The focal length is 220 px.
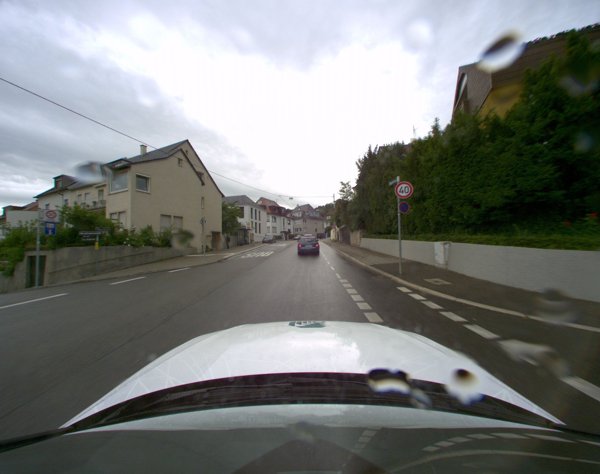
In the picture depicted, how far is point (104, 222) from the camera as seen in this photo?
13935 mm

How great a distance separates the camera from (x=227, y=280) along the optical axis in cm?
813

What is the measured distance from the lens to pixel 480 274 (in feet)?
22.2

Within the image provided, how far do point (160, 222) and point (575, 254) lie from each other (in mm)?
23258

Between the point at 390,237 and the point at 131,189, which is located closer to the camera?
the point at 390,237

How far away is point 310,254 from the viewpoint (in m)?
17.7

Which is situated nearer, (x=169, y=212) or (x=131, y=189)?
(x=131, y=189)

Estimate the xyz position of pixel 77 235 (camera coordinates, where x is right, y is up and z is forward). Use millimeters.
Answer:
(-13571, 10, 13441)

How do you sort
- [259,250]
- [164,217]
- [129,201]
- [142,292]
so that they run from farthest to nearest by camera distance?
1. [259,250]
2. [164,217]
3. [129,201]
4. [142,292]

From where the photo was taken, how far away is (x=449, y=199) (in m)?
8.59

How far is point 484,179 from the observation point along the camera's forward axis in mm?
6946

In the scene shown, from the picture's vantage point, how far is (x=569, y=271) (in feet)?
16.9

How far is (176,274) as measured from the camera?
33.7ft

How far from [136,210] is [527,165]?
22.0 m

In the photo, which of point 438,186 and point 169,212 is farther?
point 169,212

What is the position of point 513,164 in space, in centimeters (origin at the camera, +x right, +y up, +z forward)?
(567, 191, 609)

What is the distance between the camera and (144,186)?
22.7 metres

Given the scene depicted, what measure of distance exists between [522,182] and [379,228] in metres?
11.5

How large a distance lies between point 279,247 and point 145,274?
53.1 ft

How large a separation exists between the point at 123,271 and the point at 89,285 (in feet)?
12.8

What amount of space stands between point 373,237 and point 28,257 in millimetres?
24113

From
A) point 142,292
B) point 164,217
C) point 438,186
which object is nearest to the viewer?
point 142,292

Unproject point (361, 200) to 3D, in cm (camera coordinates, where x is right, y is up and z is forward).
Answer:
(517, 313, 2009)
